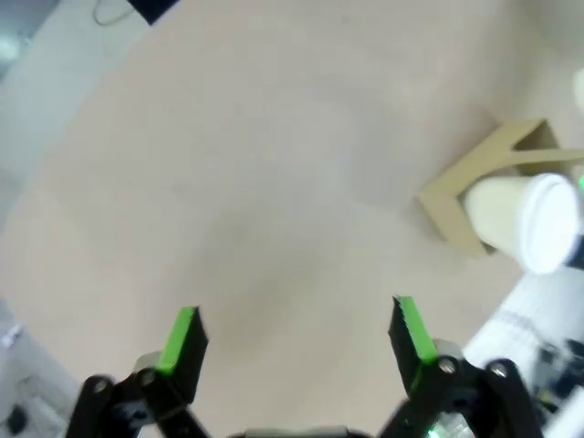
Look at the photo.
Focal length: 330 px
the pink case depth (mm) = pink case not visible
carrier visible = Y
the point at (24,193) observed depth (mm) = 351
the point at (318,95) depth estimate (mm) = 369
